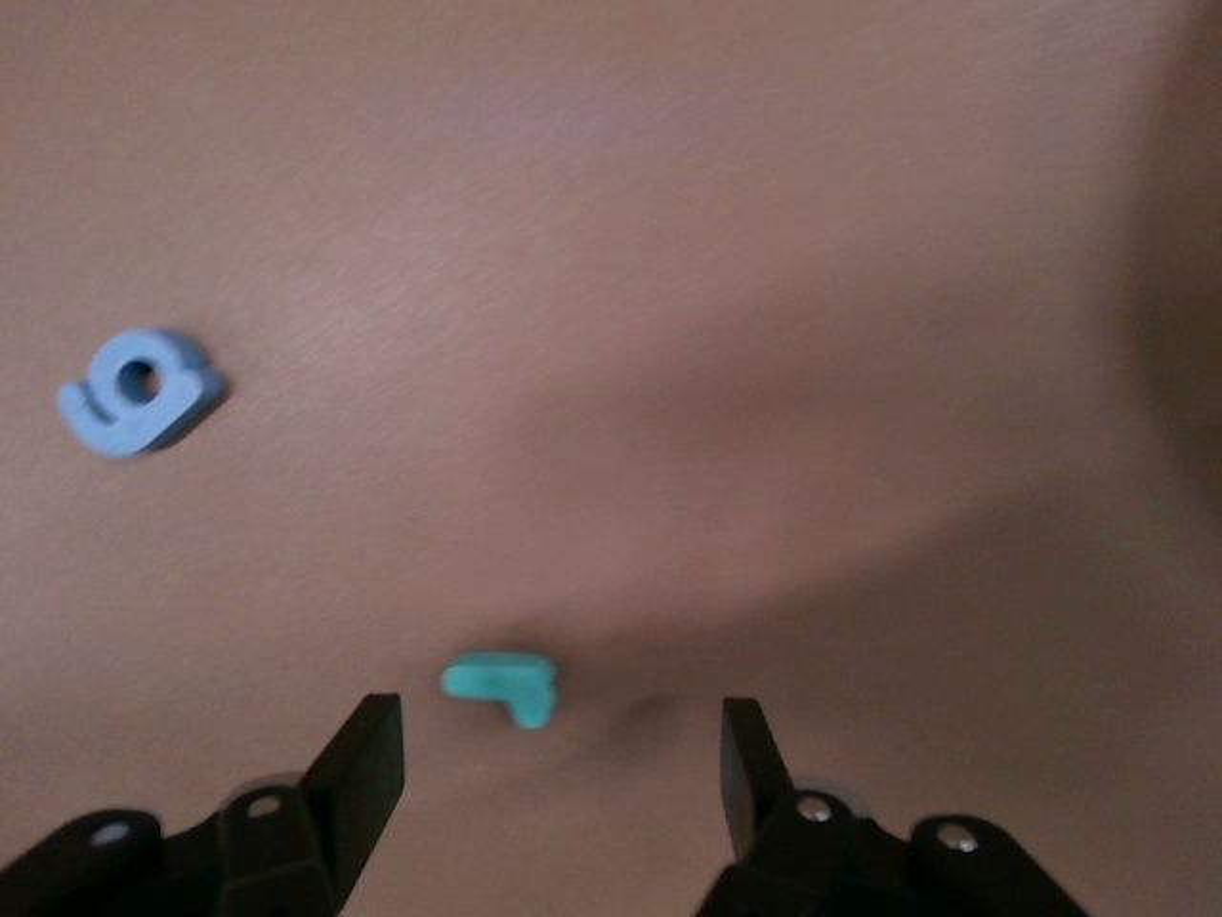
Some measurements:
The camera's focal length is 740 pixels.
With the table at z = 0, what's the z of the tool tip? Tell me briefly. I'd estimate 2.2 centimetres.
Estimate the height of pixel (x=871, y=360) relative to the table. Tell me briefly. It's 0.0 centimetres up.
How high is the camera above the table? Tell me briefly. It's 17.3 centimetres up.
